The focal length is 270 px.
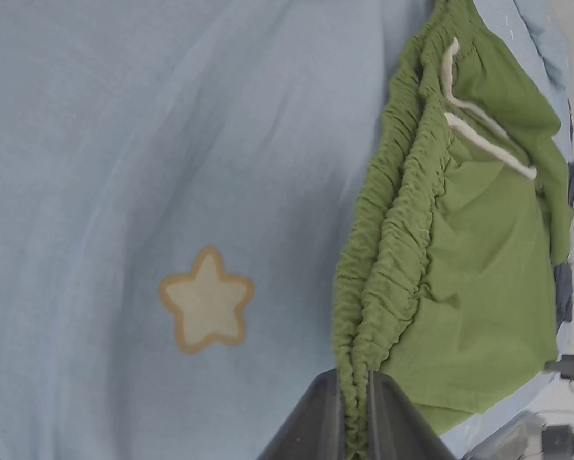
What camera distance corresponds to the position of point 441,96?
0.468ft

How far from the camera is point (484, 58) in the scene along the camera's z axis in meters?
0.162

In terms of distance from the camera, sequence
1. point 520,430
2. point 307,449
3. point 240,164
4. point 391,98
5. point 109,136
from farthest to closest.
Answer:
point 520,430 → point 391,98 → point 240,164 → point 109,136 → point 307,449

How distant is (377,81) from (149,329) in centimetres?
15.9

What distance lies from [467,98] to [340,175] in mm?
139

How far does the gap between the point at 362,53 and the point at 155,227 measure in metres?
0.134

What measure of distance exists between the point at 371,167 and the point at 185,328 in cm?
10.7

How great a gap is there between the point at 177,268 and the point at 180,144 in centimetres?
4.1

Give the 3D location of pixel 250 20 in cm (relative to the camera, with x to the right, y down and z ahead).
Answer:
(-2.0, -8.8, 10.1)

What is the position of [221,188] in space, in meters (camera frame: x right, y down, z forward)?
(-0.024, -0.015, 0.098)

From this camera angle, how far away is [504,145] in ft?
0.608

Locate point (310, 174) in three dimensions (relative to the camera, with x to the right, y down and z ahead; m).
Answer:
(0.010, -0.024, 0.116)

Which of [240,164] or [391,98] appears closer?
[240,164]

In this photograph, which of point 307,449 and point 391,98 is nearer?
point 307,449

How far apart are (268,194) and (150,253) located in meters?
0.047

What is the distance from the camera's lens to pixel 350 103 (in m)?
0.127

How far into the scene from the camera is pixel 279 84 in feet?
0.358

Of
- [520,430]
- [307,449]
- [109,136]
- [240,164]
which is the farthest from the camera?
[520,430]

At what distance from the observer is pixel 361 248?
0.362 feet

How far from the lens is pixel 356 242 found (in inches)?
4.37

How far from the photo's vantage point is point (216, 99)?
97 millimetres

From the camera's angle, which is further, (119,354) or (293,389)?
(293,389)

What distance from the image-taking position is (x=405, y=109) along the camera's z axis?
0.137 meters
